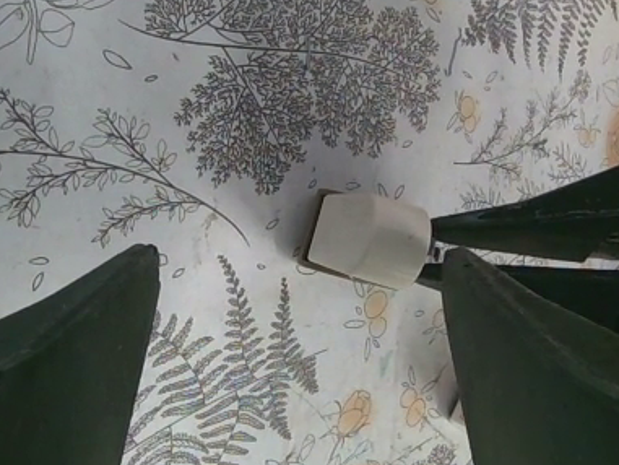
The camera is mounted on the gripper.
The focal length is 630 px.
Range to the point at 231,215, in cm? 20.5cm.
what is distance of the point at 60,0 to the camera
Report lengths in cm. 16.0cm.
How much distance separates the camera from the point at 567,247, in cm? 19.7cm.
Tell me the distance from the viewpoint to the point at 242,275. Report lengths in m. 0.212m.
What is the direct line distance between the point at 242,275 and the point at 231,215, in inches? 0.8in.
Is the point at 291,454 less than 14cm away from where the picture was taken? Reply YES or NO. NO.
